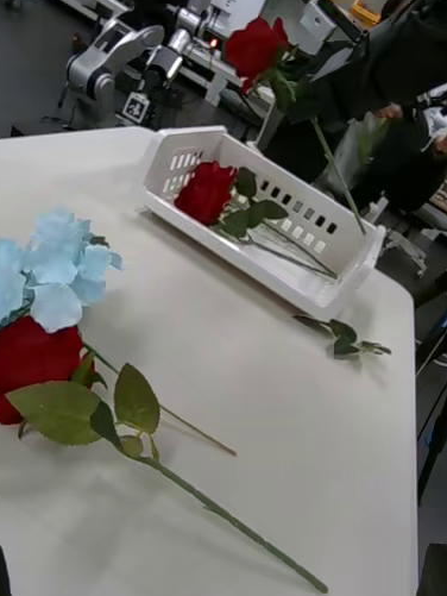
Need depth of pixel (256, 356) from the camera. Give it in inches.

22.2 inches.

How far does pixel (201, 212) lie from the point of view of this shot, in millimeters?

717 millimeters.

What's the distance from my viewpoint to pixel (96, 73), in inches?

78.7 inches.

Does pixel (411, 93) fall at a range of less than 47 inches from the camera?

Yes.

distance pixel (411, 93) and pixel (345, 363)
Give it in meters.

0.339 meters.

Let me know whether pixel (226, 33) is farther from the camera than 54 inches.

Yes.

